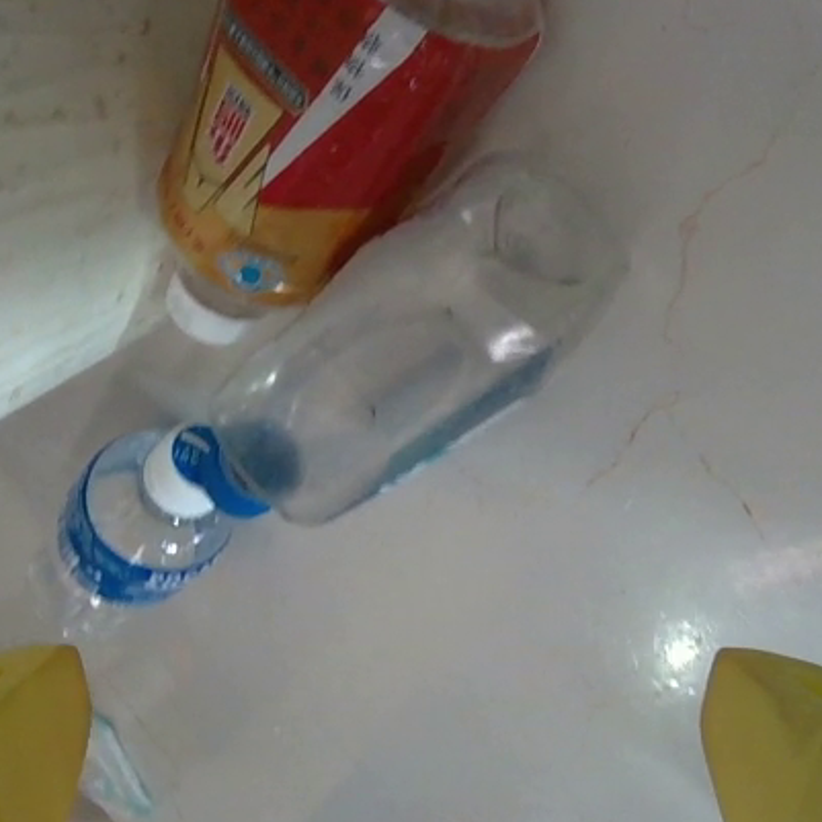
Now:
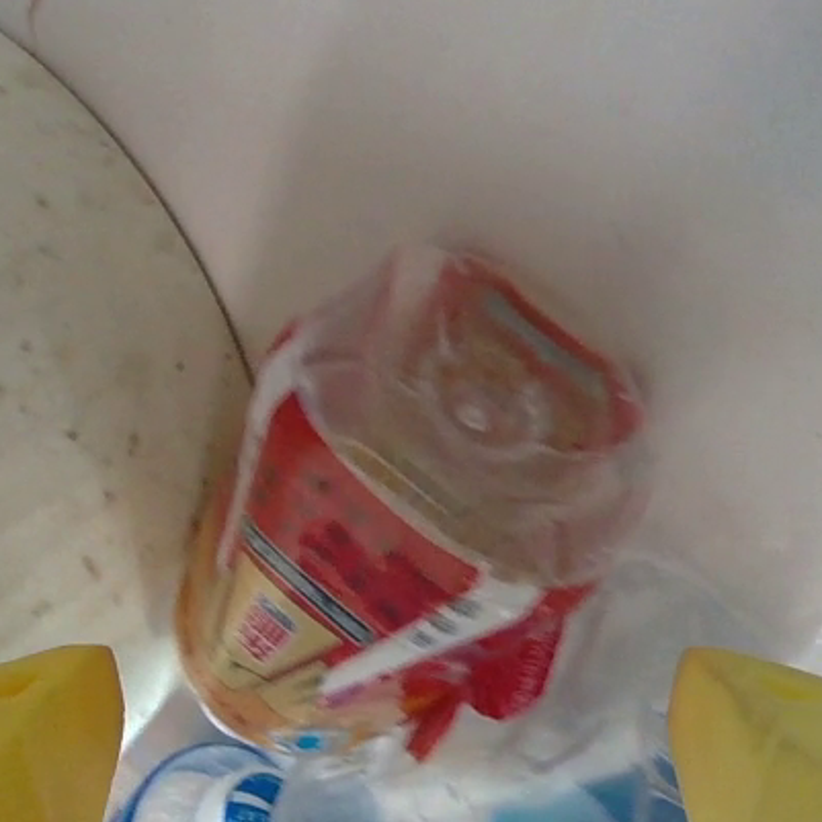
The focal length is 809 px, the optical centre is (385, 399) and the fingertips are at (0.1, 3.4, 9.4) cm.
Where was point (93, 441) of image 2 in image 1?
[115, 6]
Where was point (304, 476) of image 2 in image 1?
out of view
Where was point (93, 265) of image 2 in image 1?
out of view
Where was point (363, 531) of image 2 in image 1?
out of view
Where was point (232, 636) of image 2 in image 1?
[203, 146]
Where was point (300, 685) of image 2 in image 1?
[248, 183]
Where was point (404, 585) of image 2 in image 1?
[332, 35]
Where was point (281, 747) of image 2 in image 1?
[229, 282]
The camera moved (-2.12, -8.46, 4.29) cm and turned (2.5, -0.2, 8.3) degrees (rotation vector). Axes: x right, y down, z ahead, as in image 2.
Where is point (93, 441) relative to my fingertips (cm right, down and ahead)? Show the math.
Same point in image 1: (115, 6)
Lens distortion: small
With the camera's turn undone = (115, 6) rotated by (-2.5, 0.2, -8.3) degrees = (73, 91)
Shift in y = 91 - 441 = -350 px
Pixels from centre = 91 - 399 = -308 px
Depth = (focal length · move down - pixels from centre · move ahead) / shift = (809 · (-8.46) - (-308) · 4.29) / (-350) = (-6844.14 - (-1321.32)) / (-350) = -5522.82 / (-350) = 15.8 cm
Right of the camera = (x - centre x) · depth / focal length = (93 - 385) · 15.8 / 809 = -5.7 cm
Down from the camera = (y - centre y) · depth / focal length = (441 - 399) · 15.8 / 809 = 0.8 cm
From the fingertips = (right, down, depth) - fingertips = (-5.7, 0.8, 15.8) - (0.1, 3.4, 9.4) = (-5.8, -2.6, 6.4) cm
If I closed now, would that point be between the fingertips? no
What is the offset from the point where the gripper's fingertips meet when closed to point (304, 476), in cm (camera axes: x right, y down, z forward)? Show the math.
Same point in image 1: out of view, so can't triangulate
Estimated depth ≈ 11.0 cm
Right of the camera = (x - centre x) · depth / focal length = (304 - 385) · 11.0 / 809 = -1.1 cm
Down from the camera = (y - centre y) · depth / focal length = (476 - 399) · 11.0 / 809 = 1.0 cm
From the fingertips = (right, down, depth) - fingertips = (-1.1, 1.0, 11.0) - (0.1, 3.4, 9.4) = (-1.2, -2.4, 1.6) cm
If I closed now, would that point be between the fingertips? no
